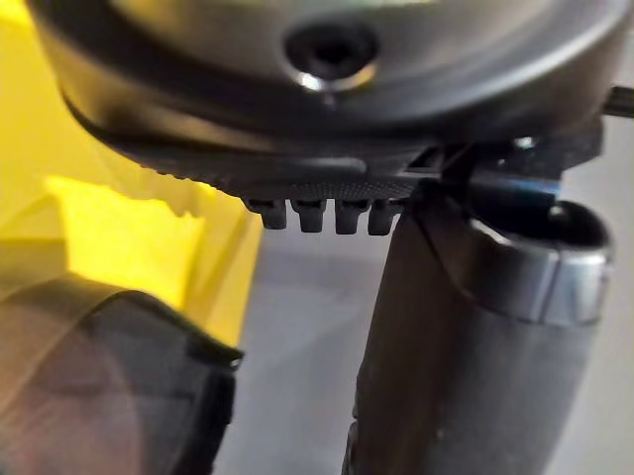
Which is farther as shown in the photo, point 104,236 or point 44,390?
point 104,236

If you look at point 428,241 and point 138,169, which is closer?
point 428,241

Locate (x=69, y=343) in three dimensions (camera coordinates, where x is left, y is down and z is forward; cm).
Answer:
(8.5, 3.0, 9.6)

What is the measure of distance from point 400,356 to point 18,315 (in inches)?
4.44

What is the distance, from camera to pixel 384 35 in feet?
0.130

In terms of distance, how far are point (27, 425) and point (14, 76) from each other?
0.117m

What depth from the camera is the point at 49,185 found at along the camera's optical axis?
0.405 feet

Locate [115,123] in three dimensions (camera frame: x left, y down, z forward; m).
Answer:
(0.037, -0.022, 0.051)

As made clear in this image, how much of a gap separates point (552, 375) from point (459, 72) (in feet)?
0.153

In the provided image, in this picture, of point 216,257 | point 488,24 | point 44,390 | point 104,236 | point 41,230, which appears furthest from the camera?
point 216,257

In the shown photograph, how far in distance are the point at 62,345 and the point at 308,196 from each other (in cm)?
9.2

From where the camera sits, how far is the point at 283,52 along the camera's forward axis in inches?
1.61

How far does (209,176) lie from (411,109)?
0.043 m

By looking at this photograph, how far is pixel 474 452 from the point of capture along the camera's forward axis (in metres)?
0.050

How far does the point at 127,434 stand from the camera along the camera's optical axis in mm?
108

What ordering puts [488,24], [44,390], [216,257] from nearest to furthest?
[488,24] → [44,390] → [216,257]

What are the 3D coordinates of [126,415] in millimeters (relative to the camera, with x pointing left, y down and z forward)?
(76, 60, 109)

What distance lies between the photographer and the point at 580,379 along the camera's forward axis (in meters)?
0.045

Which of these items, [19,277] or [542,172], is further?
[19,277]

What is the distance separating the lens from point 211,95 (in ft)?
0.144

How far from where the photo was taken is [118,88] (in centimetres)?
4.4

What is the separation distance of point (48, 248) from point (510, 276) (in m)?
0.169

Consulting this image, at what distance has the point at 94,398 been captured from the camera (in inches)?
3.94
